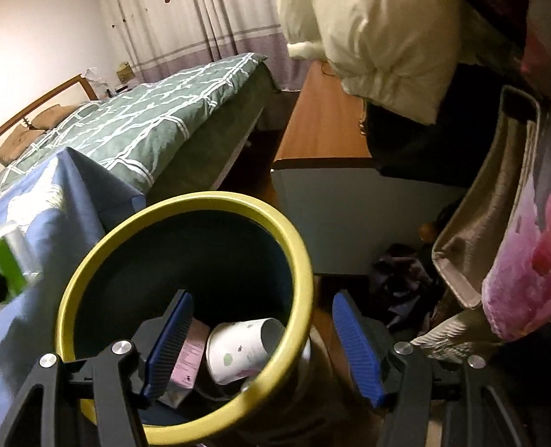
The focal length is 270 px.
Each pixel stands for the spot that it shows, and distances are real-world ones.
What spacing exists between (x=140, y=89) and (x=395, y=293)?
225.6 centimetres

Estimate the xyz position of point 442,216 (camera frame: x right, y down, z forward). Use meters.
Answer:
(0.267, -0.012, 0.369)

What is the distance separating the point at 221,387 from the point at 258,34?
2.901 m

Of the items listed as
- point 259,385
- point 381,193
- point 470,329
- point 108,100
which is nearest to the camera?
point 259,385

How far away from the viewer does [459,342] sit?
200 mm

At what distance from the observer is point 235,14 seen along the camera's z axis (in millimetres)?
2111

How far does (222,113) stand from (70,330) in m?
1.239

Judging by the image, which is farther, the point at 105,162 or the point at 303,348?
the point at 105,162

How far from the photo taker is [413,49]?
4.90 inches

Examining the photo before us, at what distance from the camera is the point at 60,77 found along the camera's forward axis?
1.875 metres

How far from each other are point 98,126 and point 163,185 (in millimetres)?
980

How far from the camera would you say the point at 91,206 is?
350 mm

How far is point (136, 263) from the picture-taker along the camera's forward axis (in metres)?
0.265

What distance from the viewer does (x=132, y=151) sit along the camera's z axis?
729mm

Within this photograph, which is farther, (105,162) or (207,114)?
(207,114)

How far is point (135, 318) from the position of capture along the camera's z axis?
261 mm

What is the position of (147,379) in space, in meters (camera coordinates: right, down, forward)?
(-0.037, 0.046, 0.062)

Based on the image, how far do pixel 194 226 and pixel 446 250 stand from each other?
24.9 cm

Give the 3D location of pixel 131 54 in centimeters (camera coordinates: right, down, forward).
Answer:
(-175.4, -213.0, 248.1)

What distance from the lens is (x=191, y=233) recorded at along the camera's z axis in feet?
0.903

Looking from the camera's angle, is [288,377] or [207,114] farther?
[207,114]

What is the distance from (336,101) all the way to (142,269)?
689 mm

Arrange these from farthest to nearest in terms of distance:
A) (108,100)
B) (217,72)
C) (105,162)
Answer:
(108,100)
(217,72)
(105,162)
